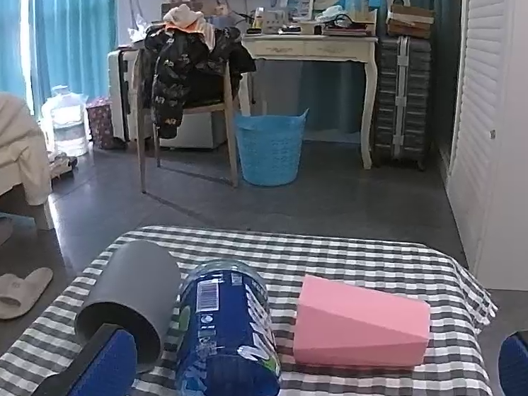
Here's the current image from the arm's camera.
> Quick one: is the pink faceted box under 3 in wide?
yes
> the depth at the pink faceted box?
11.8 in
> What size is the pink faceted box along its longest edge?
3.8 in
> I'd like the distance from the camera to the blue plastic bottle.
10.0 in
